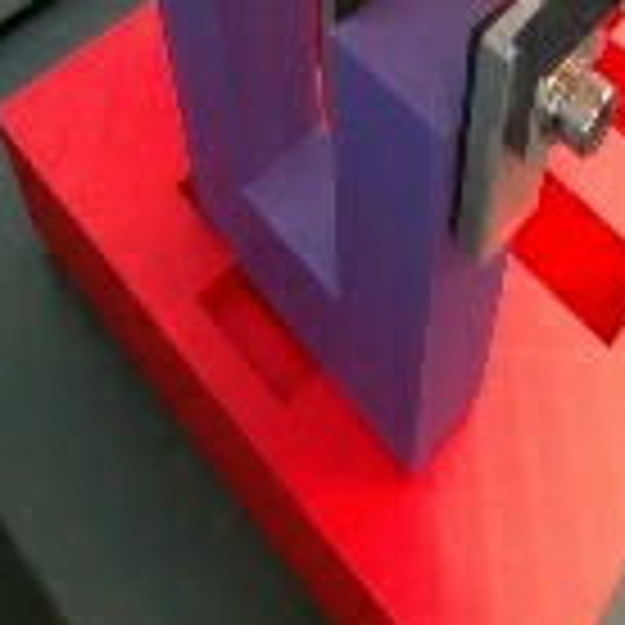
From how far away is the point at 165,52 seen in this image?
27.2 centimetres

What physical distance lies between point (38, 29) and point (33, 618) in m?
0.222

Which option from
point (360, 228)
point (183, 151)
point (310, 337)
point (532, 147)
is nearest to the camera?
point (532, 147)

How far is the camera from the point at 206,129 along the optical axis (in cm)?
20.8

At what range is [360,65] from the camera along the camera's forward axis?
0.427 feet

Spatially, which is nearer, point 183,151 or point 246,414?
point 246,414

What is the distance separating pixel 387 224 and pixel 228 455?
106mm

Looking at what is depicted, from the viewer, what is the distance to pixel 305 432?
208 millimetres

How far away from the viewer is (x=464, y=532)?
19.6cm

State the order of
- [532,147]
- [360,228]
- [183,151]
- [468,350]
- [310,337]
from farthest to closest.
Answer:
[183,151], [310,337], [468,350], [360,228], [532,147]

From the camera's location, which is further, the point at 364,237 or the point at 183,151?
the point at 183,151

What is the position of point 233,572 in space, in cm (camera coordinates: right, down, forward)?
(-2.6, 6.6, 24.2)

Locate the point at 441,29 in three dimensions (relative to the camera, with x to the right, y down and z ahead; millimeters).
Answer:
(25, -40, 132)

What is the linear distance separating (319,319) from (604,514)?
0.303 feet

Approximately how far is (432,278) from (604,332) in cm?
15.3

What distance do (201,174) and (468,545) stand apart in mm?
116

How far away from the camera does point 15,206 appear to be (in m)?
0.307

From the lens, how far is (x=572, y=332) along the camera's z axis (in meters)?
0.224

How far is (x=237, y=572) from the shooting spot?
0.243 meters

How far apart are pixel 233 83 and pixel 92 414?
0.124m

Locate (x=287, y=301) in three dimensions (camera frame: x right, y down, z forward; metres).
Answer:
(-0.007, -0.003, 0.211)

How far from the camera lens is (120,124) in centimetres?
25.6

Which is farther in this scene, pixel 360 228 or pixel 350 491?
pixel 350 491
